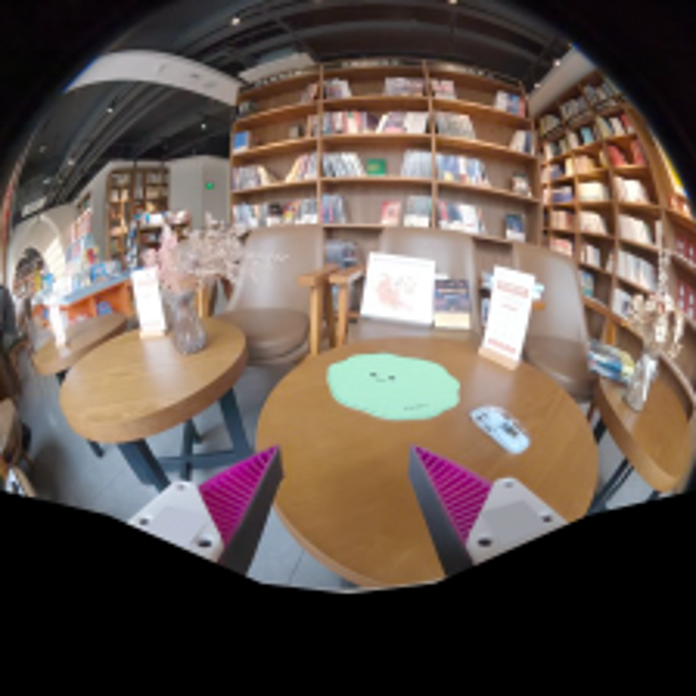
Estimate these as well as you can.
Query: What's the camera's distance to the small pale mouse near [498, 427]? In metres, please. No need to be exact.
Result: 0.36 m.
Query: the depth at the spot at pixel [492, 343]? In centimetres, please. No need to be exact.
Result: 59 cm.
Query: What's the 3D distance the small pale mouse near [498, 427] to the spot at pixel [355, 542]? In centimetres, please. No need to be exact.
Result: 27 cm.
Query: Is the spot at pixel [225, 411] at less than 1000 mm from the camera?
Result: Yes.
